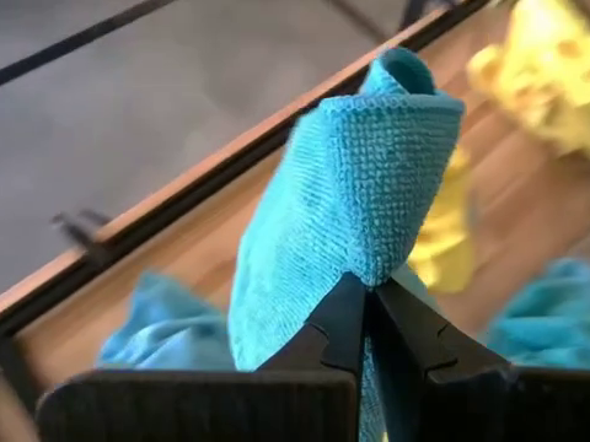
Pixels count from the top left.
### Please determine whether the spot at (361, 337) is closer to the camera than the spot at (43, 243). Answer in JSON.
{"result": true}

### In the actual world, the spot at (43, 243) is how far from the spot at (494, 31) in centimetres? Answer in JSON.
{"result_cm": 140.4}

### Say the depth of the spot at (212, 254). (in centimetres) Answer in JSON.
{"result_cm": 45.8}

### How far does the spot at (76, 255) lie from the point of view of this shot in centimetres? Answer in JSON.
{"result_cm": 44.2}

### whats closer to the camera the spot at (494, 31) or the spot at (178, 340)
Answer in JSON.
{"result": "spot at (178, 340)"}

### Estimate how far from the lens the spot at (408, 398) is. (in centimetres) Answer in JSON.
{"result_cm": 6.6}

